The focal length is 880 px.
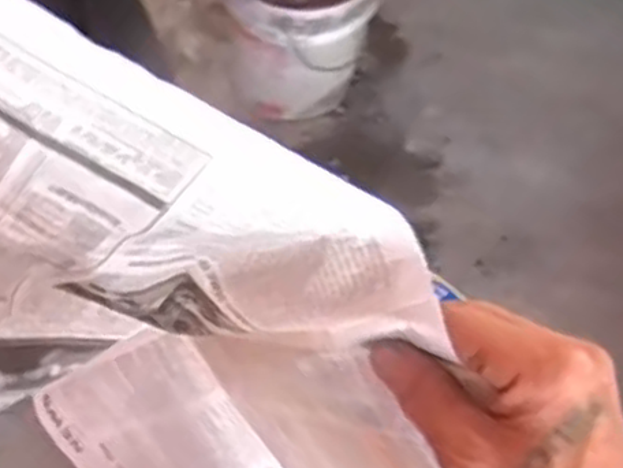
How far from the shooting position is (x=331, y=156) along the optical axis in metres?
1.76

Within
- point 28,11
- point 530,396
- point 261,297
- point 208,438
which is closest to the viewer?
point 28,11

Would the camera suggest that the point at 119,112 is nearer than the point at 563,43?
Yes

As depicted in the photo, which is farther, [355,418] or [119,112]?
[355,418]

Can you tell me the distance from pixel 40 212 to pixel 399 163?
1413mm

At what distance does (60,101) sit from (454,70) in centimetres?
157.4

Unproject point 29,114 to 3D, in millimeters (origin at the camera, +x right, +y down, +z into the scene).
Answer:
(-103, -44, 314)

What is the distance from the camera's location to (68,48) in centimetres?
28.9

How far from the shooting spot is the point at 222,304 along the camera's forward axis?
43.0 centimetres

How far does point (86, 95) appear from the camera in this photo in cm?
30.5

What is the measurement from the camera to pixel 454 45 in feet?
6.11

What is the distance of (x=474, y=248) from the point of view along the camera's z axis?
1650 millimetres

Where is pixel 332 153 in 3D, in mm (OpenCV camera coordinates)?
(40, -157, 1760)

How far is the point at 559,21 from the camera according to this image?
1793mm

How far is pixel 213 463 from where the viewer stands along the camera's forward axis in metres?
0.63

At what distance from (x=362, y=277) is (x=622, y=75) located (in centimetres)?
158.4

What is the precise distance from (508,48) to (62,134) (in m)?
1.61

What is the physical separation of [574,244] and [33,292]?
1436mm

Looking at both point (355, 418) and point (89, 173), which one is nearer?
point (89, 173)

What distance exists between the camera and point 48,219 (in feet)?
1.17

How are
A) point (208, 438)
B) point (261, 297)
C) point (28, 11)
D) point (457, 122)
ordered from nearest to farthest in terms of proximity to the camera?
1. point (28, 11)
2. point (261, 297)
3. point (208, 438)
4. point (457, 122)

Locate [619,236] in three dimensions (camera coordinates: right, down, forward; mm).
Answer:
(591, 6, 1775)

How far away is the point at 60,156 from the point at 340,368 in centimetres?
16.3
